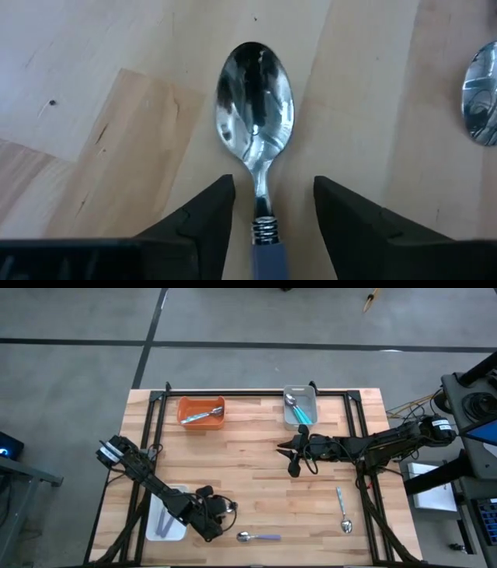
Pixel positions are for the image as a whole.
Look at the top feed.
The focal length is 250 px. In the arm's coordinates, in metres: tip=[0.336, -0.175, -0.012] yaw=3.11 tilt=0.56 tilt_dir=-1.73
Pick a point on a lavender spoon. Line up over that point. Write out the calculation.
Lavender spoon: at (256, 117)
Where the gripper would land: (273, 186)
Error right in the picture ≈ -0.009 m
Error up in the picture ≈ 0.027 m
Picture right, in the arm's axes = (cos(yaw), sin(yaw)) = (cos(3.11), sin(3.11)) = (-1.000, 0.032)
Picture up, in the arm's axes = (-sin(yaw), cos(yaw)) = (-0.032, -1.000)
Move = error right × picture right + error up × picture up = -0.009 × (-1.000, 0.032) + 0.027 × (-0.032, -1.000) = (0.008, -0.027) m
Target = tip + move = (0.336, -0.175) + (0.008, -0.027) = (0.344, -0.202) m
Distance to move = √(0.008² + (-0.027)²) = 0.028 m
Lined up before moving (within 0.02 m)? 0.028 ≥ 0.02, so no
